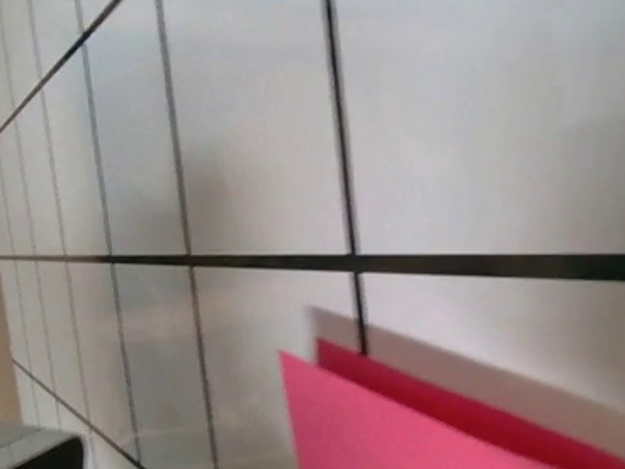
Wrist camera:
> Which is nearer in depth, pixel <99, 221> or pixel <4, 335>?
pixel <99, 221>
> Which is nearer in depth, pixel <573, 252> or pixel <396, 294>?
pixel <573, 252>
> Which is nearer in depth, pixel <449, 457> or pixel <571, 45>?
pixel <571, 45>
